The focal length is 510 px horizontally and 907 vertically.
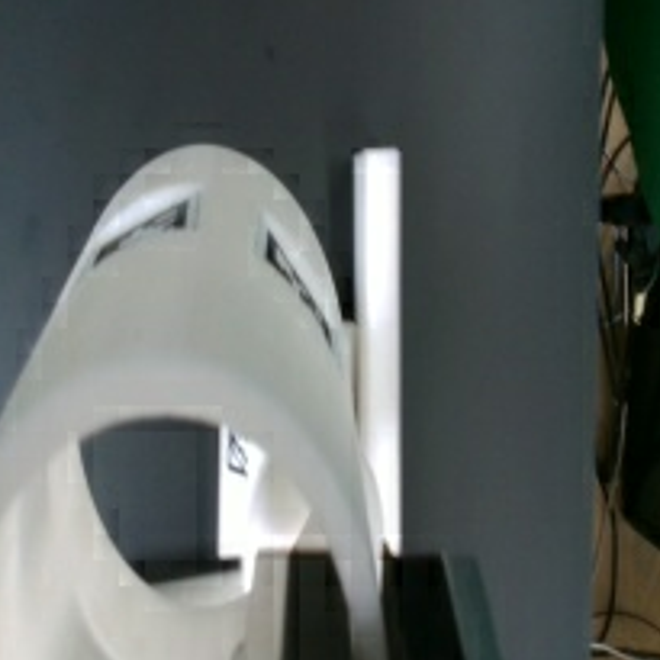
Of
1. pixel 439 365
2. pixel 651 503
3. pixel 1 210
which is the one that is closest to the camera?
pixel 1 210

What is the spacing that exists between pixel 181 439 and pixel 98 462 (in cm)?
5.0

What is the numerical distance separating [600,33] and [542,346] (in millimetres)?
130

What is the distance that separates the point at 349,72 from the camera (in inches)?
12.87

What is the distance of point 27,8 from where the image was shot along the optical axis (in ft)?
0.953

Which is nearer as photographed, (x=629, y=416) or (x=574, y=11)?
(x=574, y=11)

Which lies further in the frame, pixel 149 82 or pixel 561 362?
pixel 561 362

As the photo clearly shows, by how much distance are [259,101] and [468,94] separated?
14.0 centimetres

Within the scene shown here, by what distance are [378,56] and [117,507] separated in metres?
0.230

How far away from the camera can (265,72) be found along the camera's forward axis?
317 mm

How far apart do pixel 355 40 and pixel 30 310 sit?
218mm

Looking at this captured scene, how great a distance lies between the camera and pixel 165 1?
0.304 metres

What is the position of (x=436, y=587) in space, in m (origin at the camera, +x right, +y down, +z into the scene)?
(0.026, 0.036, 0.126)

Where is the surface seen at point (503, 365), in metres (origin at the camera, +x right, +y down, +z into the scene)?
(0.123, 0.014, 0.361)

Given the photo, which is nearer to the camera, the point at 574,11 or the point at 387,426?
the point at 387,426

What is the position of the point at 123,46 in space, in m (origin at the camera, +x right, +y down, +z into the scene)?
(-0.122, -0.094, 0.301)

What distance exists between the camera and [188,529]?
327 millimetres

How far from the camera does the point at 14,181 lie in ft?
0.968

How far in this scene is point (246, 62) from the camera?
0.315m

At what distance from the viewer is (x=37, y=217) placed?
298 millimetres

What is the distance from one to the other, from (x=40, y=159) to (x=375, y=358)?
0.207 metres

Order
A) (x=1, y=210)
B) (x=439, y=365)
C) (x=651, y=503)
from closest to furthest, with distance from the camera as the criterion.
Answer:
1. (x=1, y=210)
2. (x=439, y=365)
3. (x=651, y=503)

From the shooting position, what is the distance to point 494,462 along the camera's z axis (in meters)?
0.365
